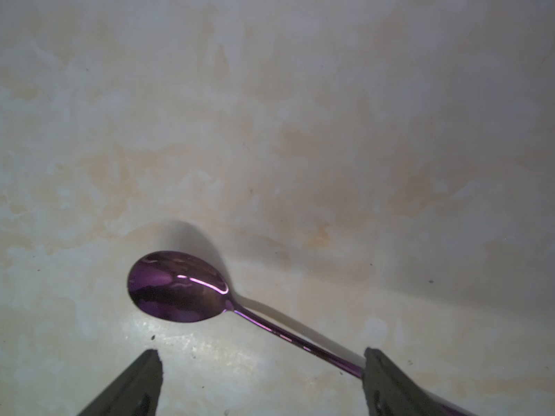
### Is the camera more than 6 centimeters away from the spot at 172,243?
yep

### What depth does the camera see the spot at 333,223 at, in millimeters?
128 millimeters

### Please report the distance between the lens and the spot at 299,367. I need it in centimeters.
13.6 centimeters

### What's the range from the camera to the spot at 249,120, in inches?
5.0 inches

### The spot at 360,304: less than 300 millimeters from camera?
yep

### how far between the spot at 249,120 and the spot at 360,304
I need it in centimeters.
11.2 centimeters

